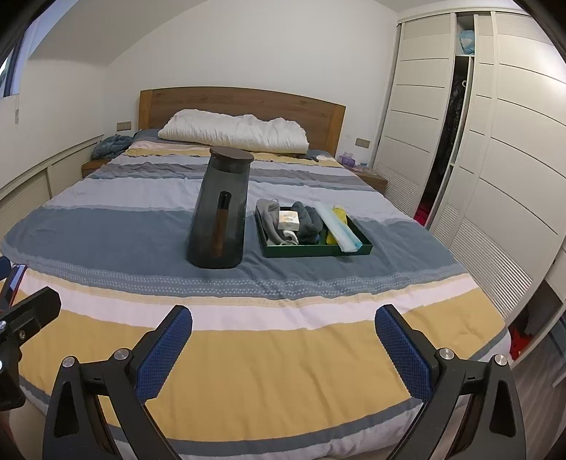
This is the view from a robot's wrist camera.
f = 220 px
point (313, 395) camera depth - 26.7 cm.
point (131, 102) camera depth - 146.7 cm.
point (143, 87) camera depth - 142.9 cm.
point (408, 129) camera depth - 167.7 cm.
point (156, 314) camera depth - 33.7 cm.
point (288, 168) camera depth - 128.5 cm.
